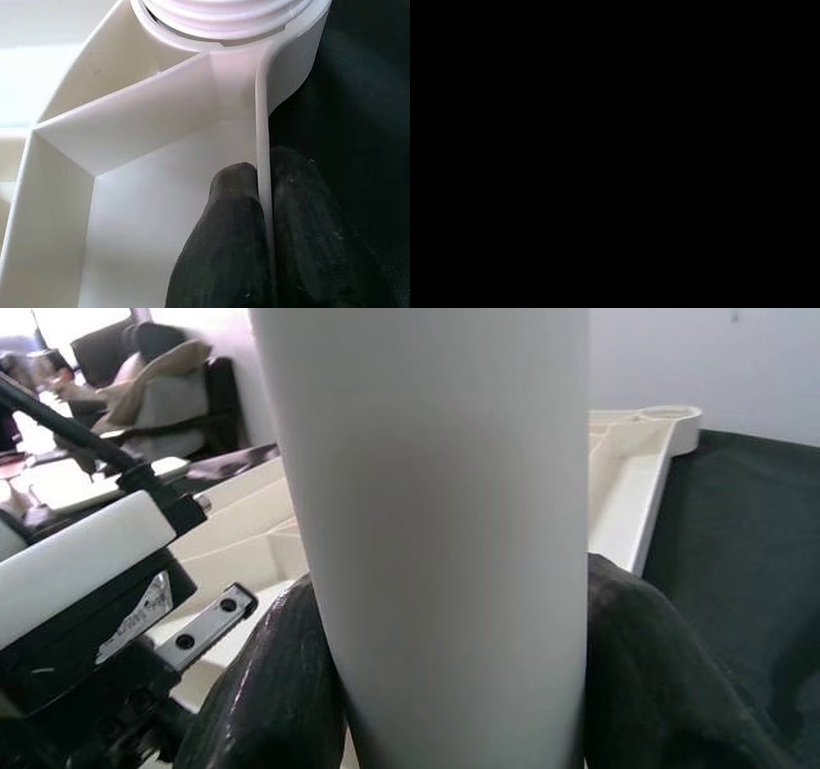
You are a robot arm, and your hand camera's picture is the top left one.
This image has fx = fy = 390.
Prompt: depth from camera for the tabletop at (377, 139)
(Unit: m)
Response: Approx. 0.14 meters

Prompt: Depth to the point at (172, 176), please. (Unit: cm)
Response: Approx. 14 centimeters

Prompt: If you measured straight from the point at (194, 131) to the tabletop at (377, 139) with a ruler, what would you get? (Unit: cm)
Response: Approx. 7 centimeters

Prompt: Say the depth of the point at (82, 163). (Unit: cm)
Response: Approx. 14 centimeters

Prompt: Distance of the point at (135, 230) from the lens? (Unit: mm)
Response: Approx. 138 millimeters

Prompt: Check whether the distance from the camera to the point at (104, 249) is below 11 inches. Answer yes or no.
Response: Yes

